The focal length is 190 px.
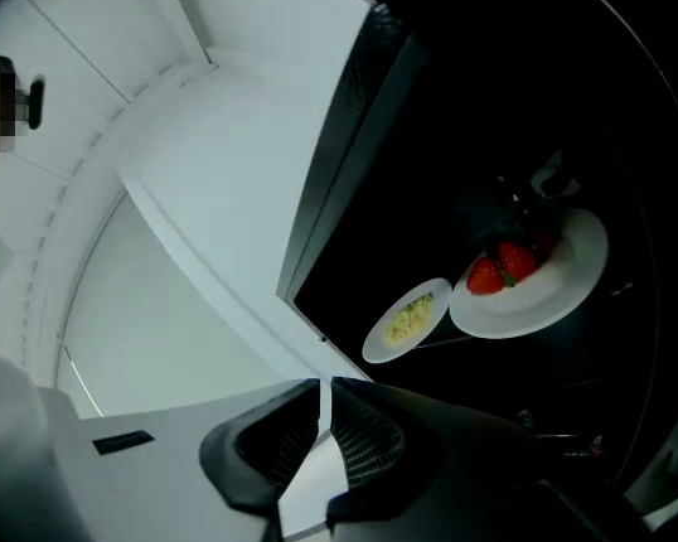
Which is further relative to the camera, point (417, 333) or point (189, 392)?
point (189, 392)

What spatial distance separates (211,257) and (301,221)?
74.0 centimetres

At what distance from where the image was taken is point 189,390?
726mm

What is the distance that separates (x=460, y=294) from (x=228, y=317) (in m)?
0.772

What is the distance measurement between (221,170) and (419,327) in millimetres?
974

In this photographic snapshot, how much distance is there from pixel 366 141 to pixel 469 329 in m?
0.152

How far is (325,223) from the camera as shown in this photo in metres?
0.137

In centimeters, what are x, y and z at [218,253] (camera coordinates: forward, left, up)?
(70.0, 49.2, 7.6)

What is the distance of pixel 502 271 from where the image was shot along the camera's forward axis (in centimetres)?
13.1

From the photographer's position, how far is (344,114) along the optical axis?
0.079m

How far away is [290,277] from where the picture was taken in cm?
23.4

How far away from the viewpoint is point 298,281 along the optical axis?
22.8 cm

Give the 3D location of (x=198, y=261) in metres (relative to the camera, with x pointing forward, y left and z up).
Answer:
(0.694, 0.593, 0.049)

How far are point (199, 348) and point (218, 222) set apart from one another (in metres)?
0.610

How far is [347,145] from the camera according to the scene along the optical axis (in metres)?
0.089

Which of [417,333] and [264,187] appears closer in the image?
[417,333]

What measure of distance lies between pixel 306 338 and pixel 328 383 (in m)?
0.203

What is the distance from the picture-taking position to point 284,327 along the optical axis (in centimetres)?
68.5

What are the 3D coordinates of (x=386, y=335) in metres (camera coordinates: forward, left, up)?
(0.260, -0.069, -0.093)

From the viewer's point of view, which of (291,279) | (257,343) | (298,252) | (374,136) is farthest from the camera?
(257,343)

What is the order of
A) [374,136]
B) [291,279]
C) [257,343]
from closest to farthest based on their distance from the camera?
[374,136] < [291,279] < [257,343]

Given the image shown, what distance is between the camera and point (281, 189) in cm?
73.0
